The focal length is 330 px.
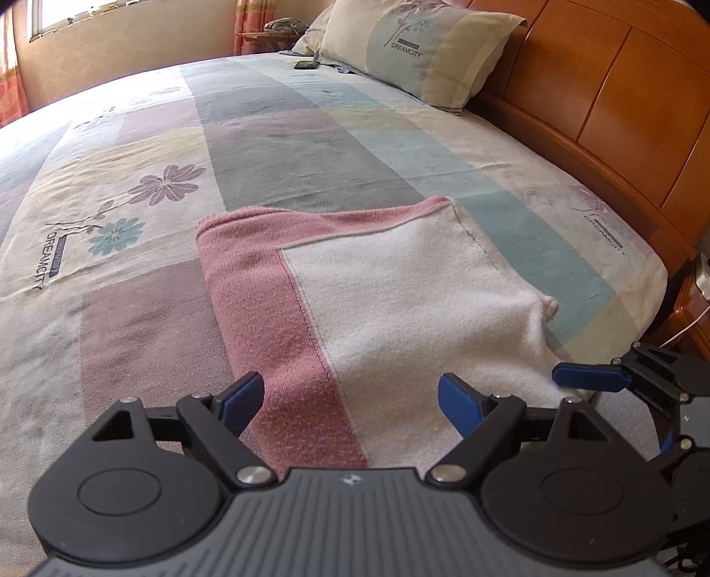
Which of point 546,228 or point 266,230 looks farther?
point 546,228

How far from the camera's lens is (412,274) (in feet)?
0.832

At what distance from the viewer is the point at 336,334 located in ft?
0.669

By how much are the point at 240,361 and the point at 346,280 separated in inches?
3.66

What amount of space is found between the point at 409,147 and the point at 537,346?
0.439 m

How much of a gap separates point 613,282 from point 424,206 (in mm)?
321

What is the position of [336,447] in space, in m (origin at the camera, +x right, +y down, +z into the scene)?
(-0.009, 0.079, 0.168)

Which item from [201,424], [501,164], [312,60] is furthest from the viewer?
[312,60]

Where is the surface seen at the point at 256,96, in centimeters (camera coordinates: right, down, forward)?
(-21.9, -46.7, 63.5)

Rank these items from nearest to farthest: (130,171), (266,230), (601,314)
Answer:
(266,230) → (601,314) → (130,171)

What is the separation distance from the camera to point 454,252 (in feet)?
0.921

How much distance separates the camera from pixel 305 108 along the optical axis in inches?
23.57

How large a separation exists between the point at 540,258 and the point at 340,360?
0.321 metres

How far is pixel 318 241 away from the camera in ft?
0.882

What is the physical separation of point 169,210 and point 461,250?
1.067 feet

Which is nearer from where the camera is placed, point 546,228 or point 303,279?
point 303,279

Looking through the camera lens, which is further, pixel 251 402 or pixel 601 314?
pixel 601 314

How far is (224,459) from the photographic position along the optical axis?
0.216 feet

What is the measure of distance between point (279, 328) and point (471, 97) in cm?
95.1

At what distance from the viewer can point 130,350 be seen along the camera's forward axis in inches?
8.71

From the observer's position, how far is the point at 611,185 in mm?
547

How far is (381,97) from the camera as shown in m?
0.727

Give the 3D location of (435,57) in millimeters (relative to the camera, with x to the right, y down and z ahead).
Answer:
(213, -625, 664)
